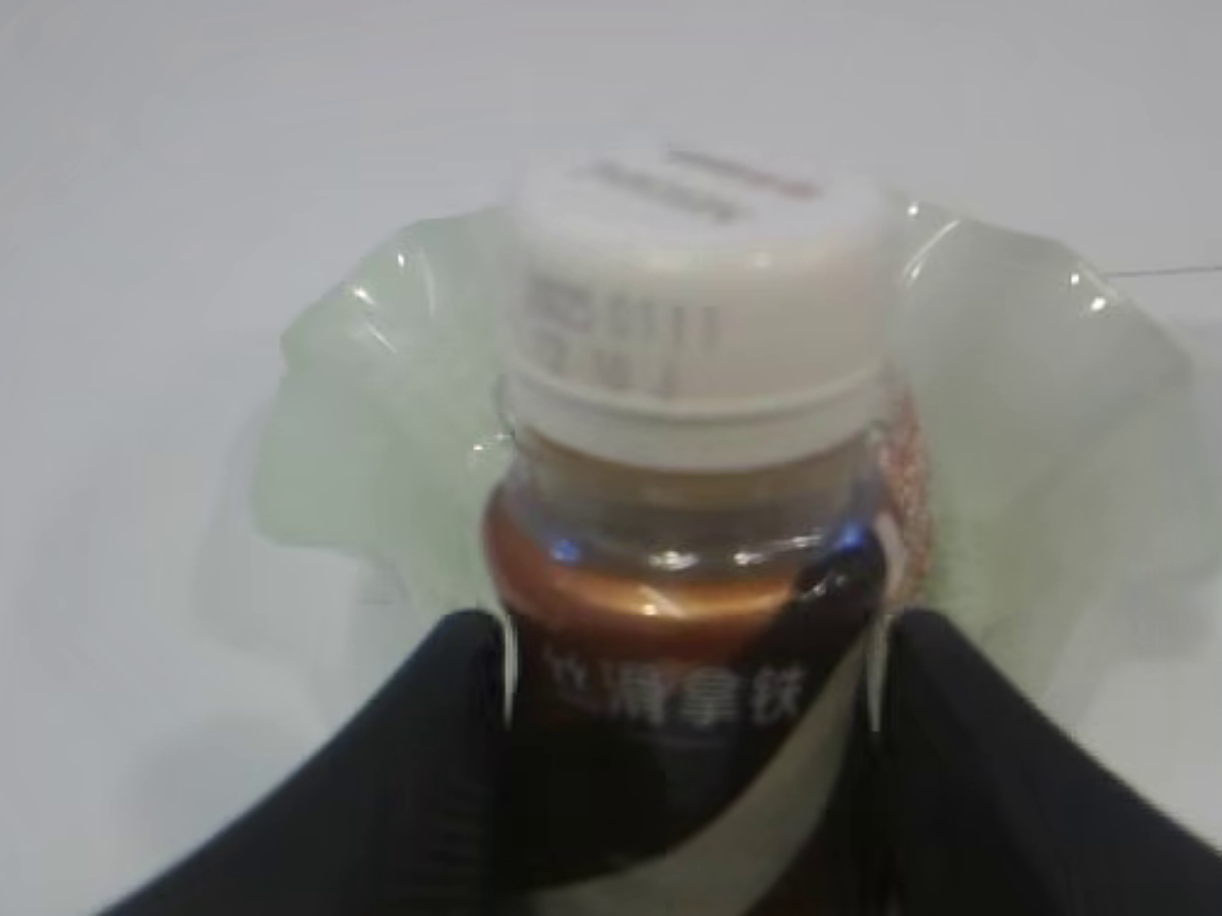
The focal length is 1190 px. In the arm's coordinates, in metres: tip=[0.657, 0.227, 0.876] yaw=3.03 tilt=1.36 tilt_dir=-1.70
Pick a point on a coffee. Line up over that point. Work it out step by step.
Coffee: pixel (696, 569)
Going straight down, the gripper lands at: (693, 696)
Offset right in the image ≈ -0.001 m
Offset up in the image ≈ -0.008 m (as if seen from straight overhead; perspective puts the point's pixel above the landing spot)
Image right, in the arm's axes = (cos(yaw), sin(yaw)) = (cos(3.03), sin(3.03)) = (-0.994, 0.111)
Image up, in the arm's axes = (-sin(yaw), cos(yaw)) = (-0.111, -0.994)
Move = offset right * image right + offset up * image up = -0.001 * (-0.994, 0.111) + (-0.008) * (-0.111, -0.994) = (0.002, 0.008) m
New position = tip + move = (0.657, 0.227) + (0.002, 0.008) = (0.659, 0.235) m
Distance to move = sqrt(0.002^2 + 0.008^2) = 0.008 m
Lined up before the move (within 0.02 m)? 0.008 < 0.02, so yes
